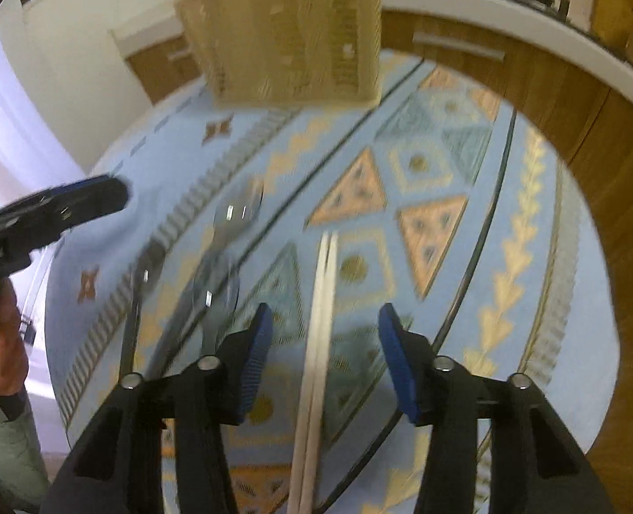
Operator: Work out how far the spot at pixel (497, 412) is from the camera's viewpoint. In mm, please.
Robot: 63 millimeters
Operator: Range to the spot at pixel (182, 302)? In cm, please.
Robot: 17.2 centimeters
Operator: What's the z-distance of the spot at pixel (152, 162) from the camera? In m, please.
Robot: 0.244 meters
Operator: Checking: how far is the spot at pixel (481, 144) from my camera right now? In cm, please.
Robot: 19.8 centimeters
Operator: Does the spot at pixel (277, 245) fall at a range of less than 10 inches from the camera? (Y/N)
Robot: Y
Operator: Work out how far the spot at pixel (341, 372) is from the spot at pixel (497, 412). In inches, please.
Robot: 3.6 inches
